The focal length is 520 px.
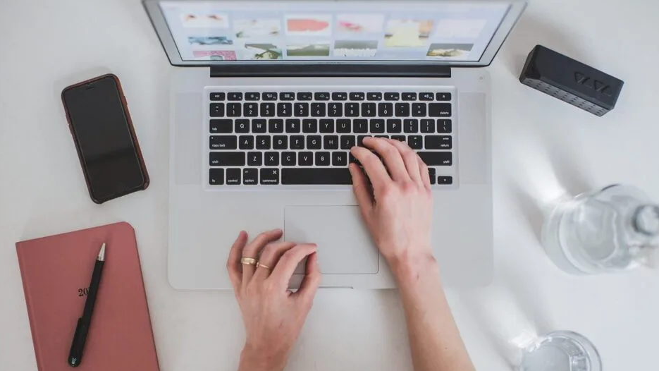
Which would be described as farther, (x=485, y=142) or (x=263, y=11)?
(x=485, y=142)

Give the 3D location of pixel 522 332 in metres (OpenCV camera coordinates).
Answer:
(0.28, 0.22, 0.77)

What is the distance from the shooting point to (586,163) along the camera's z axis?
0.79 metres

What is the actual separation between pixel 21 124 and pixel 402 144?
0.57m

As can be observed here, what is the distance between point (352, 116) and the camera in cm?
75

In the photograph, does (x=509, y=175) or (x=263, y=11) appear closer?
(x=263, y=11)

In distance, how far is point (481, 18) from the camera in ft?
2.14

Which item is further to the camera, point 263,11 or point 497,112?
point 497,112

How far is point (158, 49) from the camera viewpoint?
31.0 inches

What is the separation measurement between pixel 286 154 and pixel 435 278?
273mm

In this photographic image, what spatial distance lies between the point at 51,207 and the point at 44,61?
0.22 metres

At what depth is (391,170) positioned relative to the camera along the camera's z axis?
74 centimetres

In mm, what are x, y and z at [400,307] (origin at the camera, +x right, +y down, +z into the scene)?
(104, 178, 766)

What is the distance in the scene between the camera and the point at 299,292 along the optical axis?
0.73 metres

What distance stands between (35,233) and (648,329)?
0.91 meters

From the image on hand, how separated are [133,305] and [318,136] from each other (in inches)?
14.1

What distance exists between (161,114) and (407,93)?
369 mm

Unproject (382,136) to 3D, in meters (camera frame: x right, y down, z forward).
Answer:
(0.08, -0.07, 0.75)

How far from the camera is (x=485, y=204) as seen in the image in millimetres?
750

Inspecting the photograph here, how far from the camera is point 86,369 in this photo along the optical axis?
2.42ft

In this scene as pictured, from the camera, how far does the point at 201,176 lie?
29.3 inches
